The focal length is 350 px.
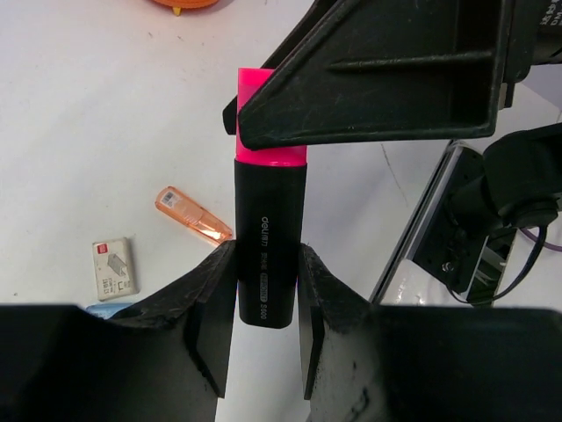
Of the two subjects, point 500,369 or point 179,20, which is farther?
point 179,20

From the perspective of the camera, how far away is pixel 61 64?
0.388m

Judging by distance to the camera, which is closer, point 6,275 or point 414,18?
point 414,18

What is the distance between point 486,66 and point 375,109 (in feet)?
0.114

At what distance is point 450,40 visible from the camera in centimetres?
10.7

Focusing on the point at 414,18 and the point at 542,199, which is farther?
the point at 542,199

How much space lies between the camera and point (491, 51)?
0.102 metres

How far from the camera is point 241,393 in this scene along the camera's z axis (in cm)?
31.2

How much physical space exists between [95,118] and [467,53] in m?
0.378

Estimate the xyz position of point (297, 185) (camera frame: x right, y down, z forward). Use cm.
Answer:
(0.6, -1.1, 12.7)

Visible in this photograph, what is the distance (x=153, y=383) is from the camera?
0.057 meters

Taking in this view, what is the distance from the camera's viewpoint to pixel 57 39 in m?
0.398

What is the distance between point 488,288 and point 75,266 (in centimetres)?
45.4

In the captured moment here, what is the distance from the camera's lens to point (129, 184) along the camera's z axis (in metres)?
0.356

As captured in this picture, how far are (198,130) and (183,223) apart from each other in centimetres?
11.6

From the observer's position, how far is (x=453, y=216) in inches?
16.55

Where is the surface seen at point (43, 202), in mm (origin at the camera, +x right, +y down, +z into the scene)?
(-230, -11, 330)

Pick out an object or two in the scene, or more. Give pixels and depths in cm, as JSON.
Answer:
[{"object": "highlighter", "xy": [270, 207], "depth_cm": 12.9}]
